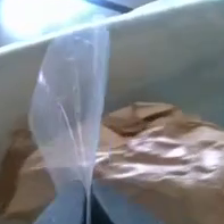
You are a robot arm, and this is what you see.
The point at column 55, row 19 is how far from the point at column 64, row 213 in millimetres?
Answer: 2293 mm
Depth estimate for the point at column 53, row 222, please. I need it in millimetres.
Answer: 74 mm
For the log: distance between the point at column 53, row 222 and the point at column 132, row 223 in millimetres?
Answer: 16 mm
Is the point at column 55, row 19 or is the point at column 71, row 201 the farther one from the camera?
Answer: the point at column 55, row 19
